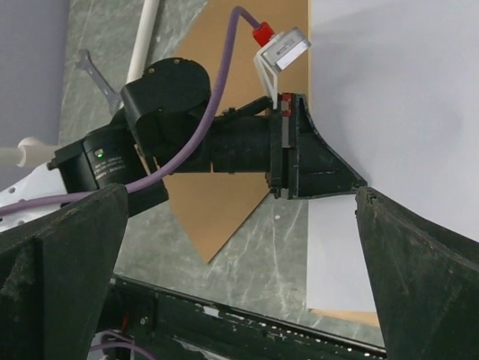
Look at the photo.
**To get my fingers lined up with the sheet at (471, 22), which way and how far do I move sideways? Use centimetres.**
Right by 23.6 cm.

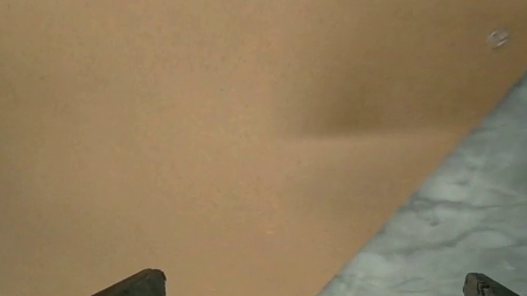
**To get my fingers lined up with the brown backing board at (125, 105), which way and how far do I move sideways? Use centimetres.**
Left by 7.9 cm.

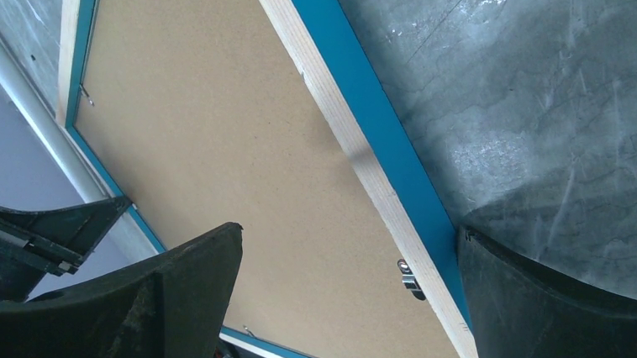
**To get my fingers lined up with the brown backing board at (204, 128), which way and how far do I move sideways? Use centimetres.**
Left by 9.4 cm.

